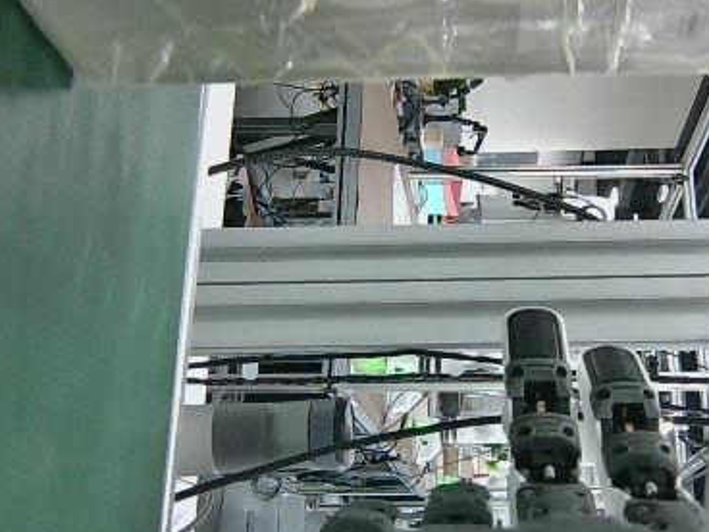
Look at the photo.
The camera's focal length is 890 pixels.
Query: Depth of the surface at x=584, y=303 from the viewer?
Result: It's about 41.5 centimeters away.
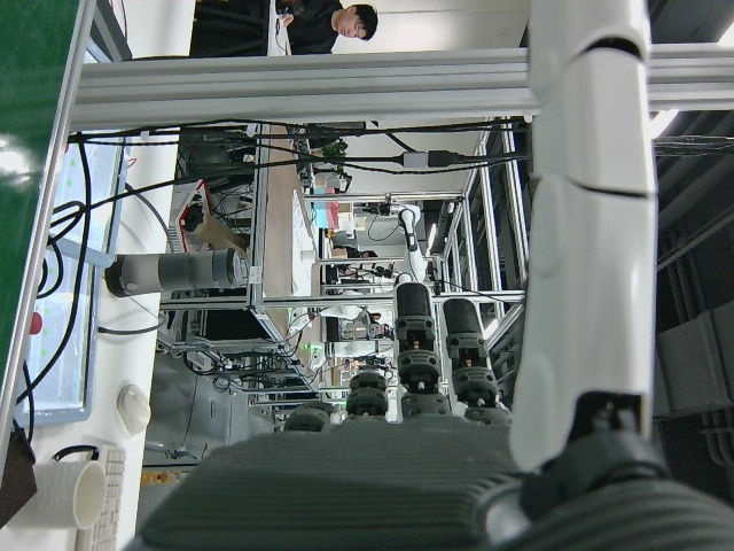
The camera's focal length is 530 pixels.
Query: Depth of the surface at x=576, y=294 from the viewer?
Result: It's about 12.7 centimeters away.
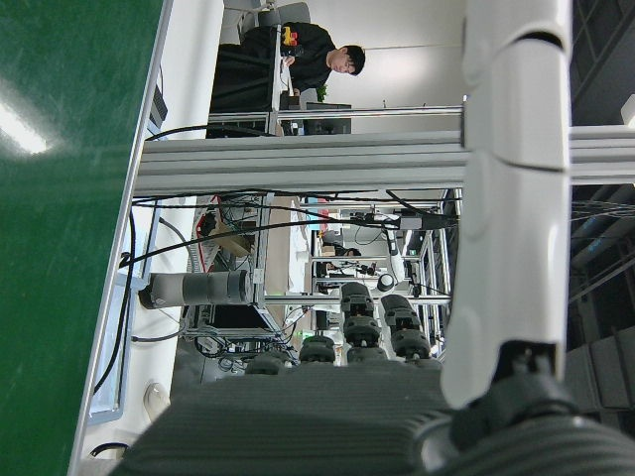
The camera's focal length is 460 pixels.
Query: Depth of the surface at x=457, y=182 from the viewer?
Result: It's about 51.4 centimeters away.
